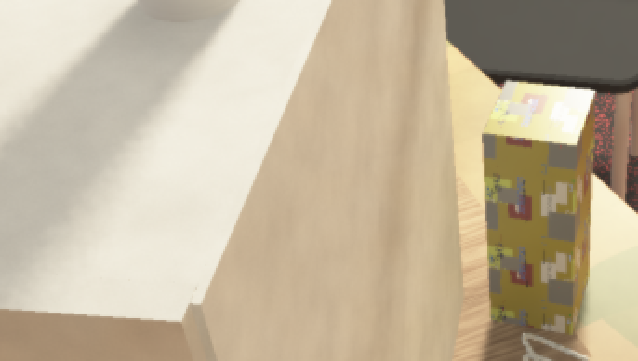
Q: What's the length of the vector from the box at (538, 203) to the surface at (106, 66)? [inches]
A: 17.5 inches
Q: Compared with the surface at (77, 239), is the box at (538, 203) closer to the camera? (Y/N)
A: N
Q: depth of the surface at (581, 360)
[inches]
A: 34.0 inches
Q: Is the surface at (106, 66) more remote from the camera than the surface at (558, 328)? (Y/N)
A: N
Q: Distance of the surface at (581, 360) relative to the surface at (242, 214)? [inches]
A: 22.3 inches
